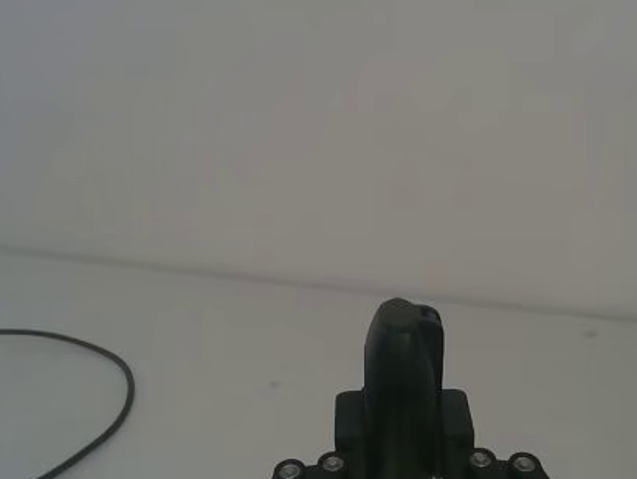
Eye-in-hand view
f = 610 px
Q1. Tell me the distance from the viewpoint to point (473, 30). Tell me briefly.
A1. 497 mm.

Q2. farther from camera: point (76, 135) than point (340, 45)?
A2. Yes

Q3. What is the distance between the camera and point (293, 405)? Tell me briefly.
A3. Depth: 428 mm.

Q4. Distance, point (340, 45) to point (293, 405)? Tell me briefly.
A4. About 305 mm, straight-line.

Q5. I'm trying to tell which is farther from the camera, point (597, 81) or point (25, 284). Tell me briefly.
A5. It's point (25, 284).

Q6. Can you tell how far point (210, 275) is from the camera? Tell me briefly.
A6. Around 621 mm.

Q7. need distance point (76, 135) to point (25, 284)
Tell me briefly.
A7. My estimate is 158 mm.

